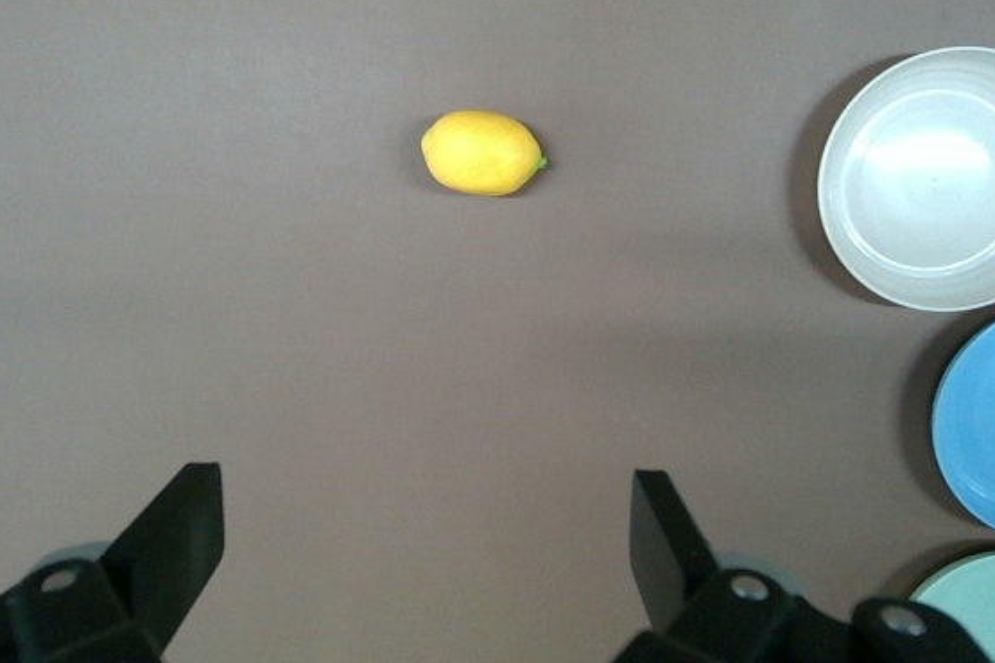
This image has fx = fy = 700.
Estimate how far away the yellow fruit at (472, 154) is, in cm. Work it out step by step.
Physical size ~ 8.7 cm
Opposite edges: (423, 154), (542, 154)
Size in the image = 542 - 423 = 119 px
Depth = focal length * physical size / size in the image = 700 * 8.7 / 119 = 51.2 cm
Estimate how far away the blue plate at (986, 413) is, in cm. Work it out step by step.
Physical size ~ 15.9 cm
Opposite edges: (986, 328), (986, 524)
Size in the image = 524 - 328 = 196 px
Depth = focal length * physical size / size in the image = 700 * 15.9 / 196 = 56.8 cm
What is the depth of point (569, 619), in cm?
59.7
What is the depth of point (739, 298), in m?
0.557
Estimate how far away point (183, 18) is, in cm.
55.2
